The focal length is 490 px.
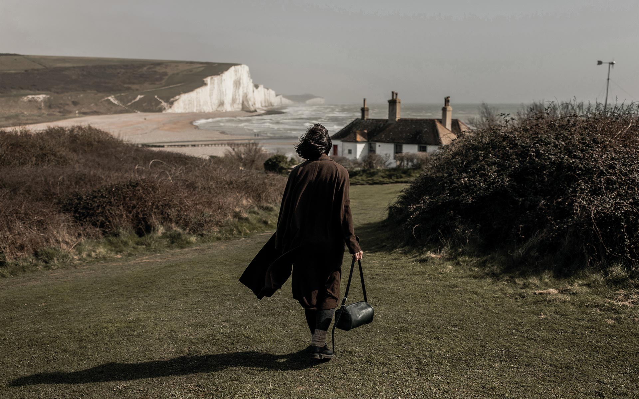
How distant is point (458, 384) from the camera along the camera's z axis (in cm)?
405

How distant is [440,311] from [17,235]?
8.96m

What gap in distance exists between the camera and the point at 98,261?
10719mm

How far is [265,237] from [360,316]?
865 cm

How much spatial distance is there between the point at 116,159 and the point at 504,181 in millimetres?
16534

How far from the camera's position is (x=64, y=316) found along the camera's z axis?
636 centimetres

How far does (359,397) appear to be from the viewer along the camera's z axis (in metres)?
3.84

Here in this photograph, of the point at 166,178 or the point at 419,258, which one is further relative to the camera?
the point at 166,178

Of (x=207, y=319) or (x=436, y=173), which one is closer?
(x=207, y=319)

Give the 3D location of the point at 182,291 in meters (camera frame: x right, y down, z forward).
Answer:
(-2.08, 1.40, 7.41)

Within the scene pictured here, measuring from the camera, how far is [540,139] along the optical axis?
28.4ft

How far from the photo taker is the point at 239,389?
4016 millimetres

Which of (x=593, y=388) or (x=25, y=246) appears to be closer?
(x=593, y=388)

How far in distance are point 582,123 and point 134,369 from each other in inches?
322

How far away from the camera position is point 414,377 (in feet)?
13.8

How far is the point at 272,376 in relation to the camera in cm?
423

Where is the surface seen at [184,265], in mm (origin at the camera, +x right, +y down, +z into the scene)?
(-2589, 1258, 9344)

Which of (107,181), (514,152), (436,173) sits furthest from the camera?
(107,181)

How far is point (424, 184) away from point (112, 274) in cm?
664

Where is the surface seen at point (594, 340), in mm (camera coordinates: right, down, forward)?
(2757, 1419, 4895)

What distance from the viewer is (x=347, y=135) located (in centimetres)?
4728

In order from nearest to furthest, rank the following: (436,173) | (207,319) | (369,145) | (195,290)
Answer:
1. (207,319)
2. (195,290)
3. (436,173)
4. (369,145)

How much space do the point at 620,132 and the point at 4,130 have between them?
71.8 feet
